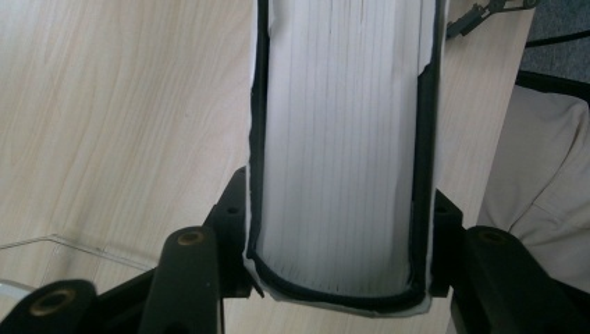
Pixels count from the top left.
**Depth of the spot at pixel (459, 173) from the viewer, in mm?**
275 millimetres.

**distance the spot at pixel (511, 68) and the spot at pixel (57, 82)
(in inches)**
16.6 inches.

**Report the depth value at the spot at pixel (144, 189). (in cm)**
27.4 centimetres.

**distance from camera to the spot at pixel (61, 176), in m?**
0.275 metres.

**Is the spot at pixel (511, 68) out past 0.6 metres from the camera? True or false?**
False.

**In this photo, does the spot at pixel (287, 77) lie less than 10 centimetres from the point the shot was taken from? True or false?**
True.

